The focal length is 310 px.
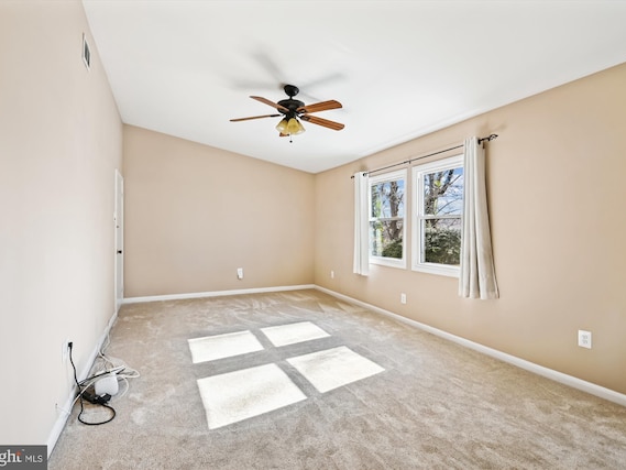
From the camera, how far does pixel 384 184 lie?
469cm

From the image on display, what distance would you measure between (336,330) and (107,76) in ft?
12.9

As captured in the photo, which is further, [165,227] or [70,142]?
[165,227]

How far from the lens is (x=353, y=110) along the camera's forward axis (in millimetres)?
3453

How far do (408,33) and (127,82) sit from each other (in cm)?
320

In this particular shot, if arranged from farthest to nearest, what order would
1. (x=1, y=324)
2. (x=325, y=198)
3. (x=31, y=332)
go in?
(x=325, y=198), (x=31, y=332), (x=1, y=324)

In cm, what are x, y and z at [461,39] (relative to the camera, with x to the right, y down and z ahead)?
(102, -134, 212)

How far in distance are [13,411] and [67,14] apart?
2.36 metres

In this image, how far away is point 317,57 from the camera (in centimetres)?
258

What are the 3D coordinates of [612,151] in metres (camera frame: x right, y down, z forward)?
(2.14, -0.60, 2.17)

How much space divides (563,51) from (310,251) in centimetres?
510

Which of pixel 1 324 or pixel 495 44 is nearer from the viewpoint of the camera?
pixel 1 324

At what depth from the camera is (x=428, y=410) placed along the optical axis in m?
2.09

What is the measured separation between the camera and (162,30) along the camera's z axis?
8.55ft

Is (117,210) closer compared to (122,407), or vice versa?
(122,407)

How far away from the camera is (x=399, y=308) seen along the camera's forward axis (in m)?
4.18

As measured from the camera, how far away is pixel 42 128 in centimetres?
173

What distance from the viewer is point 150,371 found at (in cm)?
272

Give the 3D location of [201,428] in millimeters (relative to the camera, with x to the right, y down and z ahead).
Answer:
(-668, 1171, 1922)

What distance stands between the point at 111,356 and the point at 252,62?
9.97ft

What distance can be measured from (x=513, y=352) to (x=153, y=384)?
3.09m

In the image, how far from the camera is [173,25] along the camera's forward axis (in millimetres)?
2527

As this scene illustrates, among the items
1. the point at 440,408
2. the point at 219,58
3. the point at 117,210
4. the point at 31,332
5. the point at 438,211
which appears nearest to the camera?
the point at 31,332
